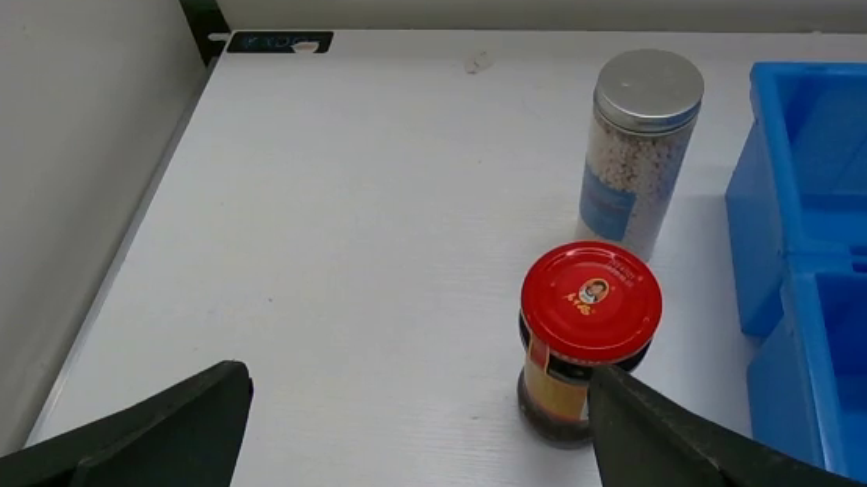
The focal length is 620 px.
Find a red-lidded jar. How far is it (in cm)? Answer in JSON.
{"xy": [590, 313], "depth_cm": 28.5}
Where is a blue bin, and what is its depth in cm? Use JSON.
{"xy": [844, 168], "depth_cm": 44.0}
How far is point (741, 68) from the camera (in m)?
0.55
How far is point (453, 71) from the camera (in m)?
0.58
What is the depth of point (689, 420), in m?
0.10
